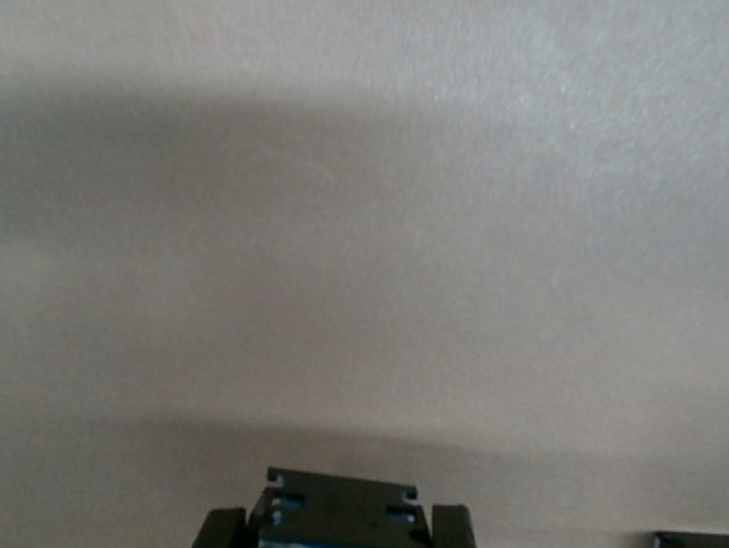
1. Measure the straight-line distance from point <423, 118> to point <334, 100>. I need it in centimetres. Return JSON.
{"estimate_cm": 2.0}
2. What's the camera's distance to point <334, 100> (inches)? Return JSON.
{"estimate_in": 6.7}
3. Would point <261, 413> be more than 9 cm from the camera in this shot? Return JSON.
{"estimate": true}
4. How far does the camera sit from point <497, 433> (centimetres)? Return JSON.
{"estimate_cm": 18.6}
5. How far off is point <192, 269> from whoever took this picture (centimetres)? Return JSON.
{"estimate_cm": 17.6}
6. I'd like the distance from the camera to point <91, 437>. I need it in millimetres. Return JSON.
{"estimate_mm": 184}
